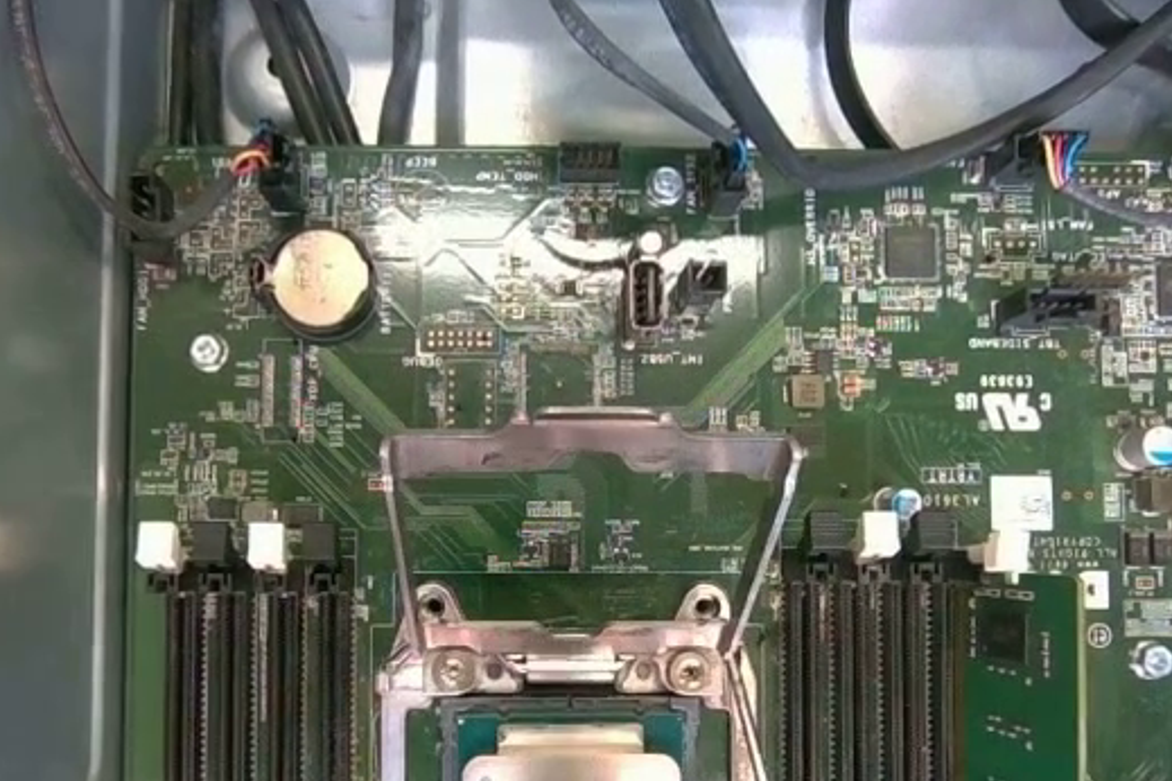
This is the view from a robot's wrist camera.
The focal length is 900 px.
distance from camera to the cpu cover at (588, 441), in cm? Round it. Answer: 13 cm from the camera.
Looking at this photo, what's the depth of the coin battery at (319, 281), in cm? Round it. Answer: About 18 cm from the camera.
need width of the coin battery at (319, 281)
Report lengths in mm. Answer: Roughly 24 mm.
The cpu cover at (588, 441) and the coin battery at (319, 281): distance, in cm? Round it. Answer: Estimated: 8 cm.
